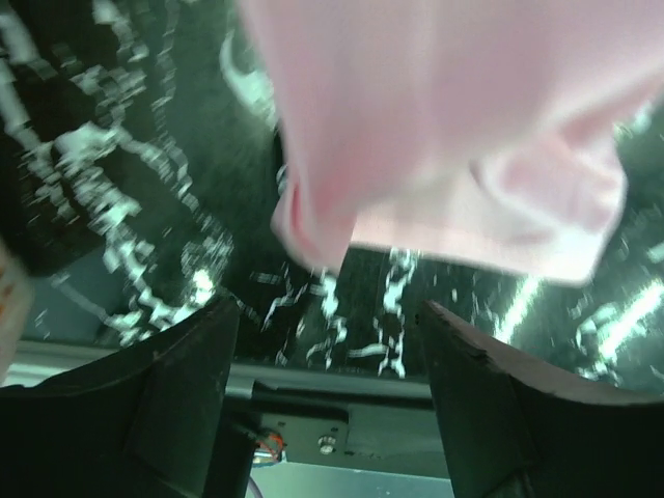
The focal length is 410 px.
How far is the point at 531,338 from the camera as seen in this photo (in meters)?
0.222

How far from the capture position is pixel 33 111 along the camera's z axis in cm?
15.5

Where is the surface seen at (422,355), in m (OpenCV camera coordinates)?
(0.054, 0.062, 0.243)

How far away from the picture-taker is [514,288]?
0.646 feet

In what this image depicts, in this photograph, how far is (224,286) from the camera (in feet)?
0.709

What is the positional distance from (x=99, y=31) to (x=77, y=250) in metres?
0.118

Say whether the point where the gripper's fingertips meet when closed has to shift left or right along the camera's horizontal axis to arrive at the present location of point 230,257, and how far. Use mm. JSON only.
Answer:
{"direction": "left", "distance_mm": 49}

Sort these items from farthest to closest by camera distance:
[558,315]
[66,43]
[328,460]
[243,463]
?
1. [328,460]
2. [243,463]
3. [558,315]
4. [66,43]

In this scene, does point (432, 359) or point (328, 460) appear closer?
point (432, 359)

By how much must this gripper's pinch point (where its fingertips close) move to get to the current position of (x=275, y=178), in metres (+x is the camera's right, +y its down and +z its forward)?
(-0.022, -0.050, 0.017)

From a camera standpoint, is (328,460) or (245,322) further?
(328,460)

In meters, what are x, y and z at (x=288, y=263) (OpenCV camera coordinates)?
(-0.022, 0.005, 0.199)

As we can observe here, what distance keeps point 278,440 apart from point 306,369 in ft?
0.350

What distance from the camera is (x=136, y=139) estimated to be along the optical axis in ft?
0.522

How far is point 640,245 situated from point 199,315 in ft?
0.591

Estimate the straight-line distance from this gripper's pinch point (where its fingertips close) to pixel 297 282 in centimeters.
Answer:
6.1

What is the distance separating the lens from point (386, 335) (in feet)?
0.762

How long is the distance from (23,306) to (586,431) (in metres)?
0.252

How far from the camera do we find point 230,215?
181 mm

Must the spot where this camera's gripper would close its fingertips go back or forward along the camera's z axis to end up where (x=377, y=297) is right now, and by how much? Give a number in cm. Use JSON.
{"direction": "forward", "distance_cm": 6.1}

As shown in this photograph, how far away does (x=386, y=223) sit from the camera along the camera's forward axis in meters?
0.168

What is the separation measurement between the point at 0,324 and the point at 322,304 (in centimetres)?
15.6

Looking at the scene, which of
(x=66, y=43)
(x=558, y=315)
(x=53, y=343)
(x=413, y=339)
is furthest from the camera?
(x=53, y=343)

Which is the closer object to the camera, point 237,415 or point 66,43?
point 66,43

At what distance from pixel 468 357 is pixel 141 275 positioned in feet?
0.581

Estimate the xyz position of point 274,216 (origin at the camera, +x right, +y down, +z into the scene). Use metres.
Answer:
(-0.026, -0.016, 0.179)

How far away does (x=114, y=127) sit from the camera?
15.6 cm
